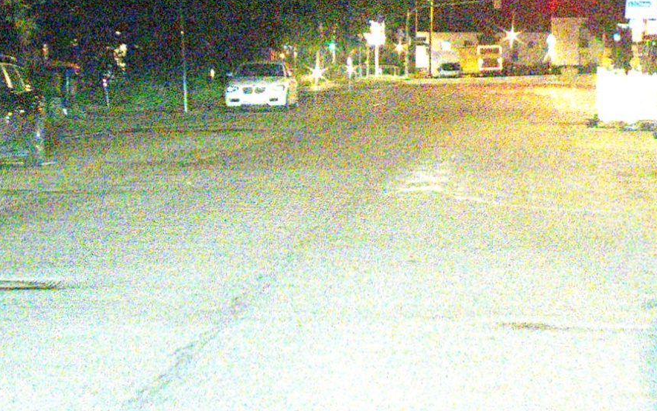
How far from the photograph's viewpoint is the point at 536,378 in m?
12.9

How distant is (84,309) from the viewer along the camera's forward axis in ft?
52.6

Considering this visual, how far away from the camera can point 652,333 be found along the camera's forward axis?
49.7ft

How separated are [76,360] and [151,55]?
62.8 metres

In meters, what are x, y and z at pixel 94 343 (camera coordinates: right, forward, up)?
(-1.23, 14.03, -0.72)

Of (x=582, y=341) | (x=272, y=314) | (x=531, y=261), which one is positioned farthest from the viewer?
(x=531, y=261)

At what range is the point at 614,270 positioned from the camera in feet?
63.7

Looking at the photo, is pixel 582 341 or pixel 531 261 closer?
pixel 582 341

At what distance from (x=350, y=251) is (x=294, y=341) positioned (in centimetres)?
618

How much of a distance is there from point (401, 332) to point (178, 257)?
17.7ft

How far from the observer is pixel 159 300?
16562mm

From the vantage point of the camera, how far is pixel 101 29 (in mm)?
70269

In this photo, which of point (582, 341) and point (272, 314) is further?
point (272, 314)

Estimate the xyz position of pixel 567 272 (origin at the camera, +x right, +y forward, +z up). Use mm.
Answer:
(1718, 19107, -475)

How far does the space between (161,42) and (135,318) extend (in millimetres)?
61830

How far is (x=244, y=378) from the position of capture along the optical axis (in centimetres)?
1268

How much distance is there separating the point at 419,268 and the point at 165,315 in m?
4.13

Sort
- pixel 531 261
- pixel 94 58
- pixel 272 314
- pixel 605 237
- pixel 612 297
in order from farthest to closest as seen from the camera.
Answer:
pixel 94 58 > pixel 605 237 > pixel 531 261 > pixel 612 297 > pixel 272 314

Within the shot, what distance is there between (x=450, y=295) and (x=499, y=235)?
5.71 meters

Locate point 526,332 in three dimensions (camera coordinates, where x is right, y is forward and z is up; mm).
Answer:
(1116, 14985, -709)

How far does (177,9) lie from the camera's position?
7667 cm

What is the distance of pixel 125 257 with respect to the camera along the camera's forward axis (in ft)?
65.6

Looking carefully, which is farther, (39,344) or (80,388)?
(39,344)
